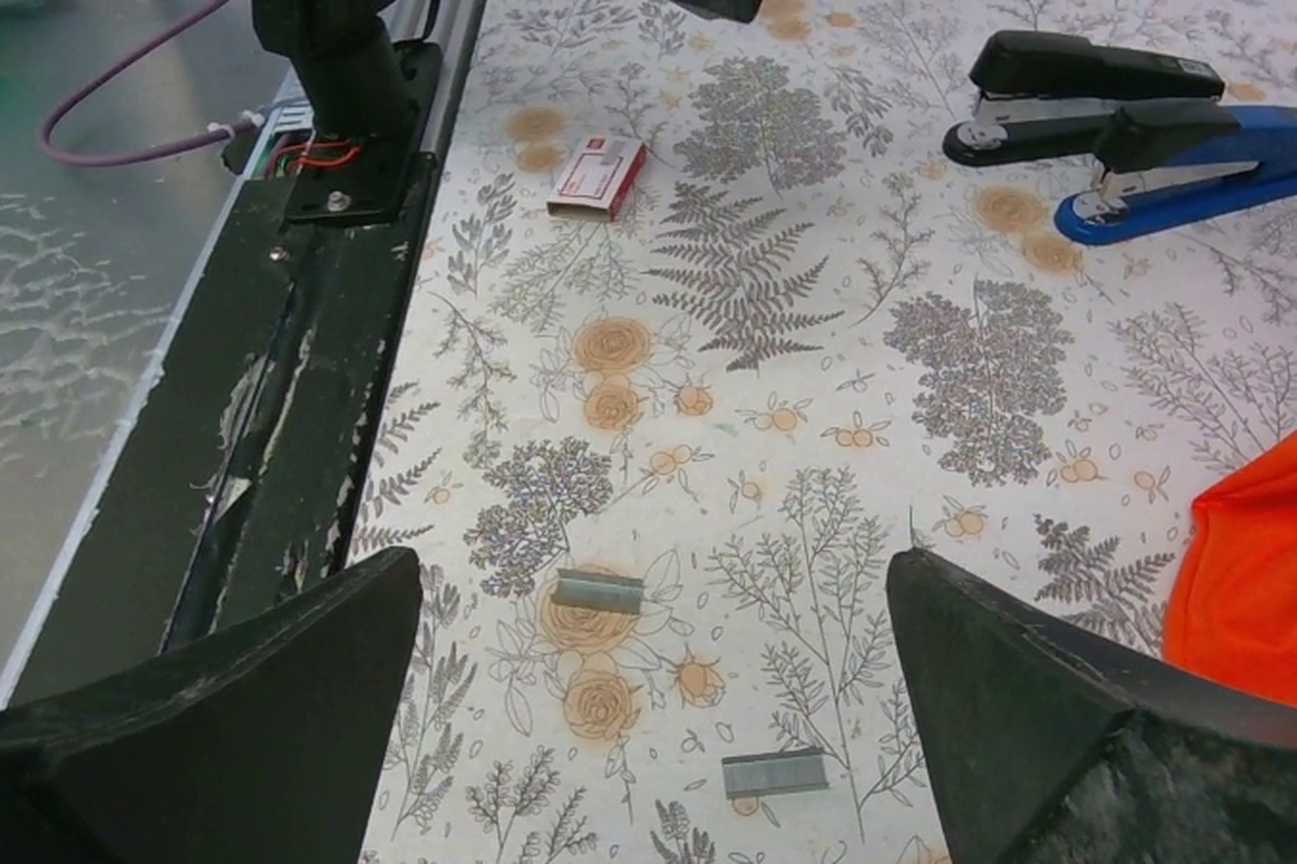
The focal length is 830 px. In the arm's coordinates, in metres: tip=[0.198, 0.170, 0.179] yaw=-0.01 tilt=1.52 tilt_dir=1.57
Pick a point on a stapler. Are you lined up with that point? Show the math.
Stapler: at (1198, 159)
Going straight down, the gripper lands at: (699, 819)
Offset right in the picture ≈ 0.262 m
Offset up in the picture ≈ 0.298 m
Picture right, in the arm's axes = (cos(yaw), sin(yaw)) = (cos(-0.01), sin(-0.01)) = (1.000, -0.010)
Picture up, in the arm's axes = (-sin(yaw), cos(yaw)) = (0.010, 1.000)
Move = offset right × picture right + offset up × picture up = 0.262 × (1.000, -0.010) + 0.298 × (0.010, 1.000) = (0.265, 0.295) m
Goal = tip + move = (0.198, 0.170) + (0.265, 0.295) = (0.463, 0.465) m
Length of the move = √(0.265² + 0.295²) = 0.397 m
Lined up (within 0.02 m)? 0.397 ≥ 0.02, so no
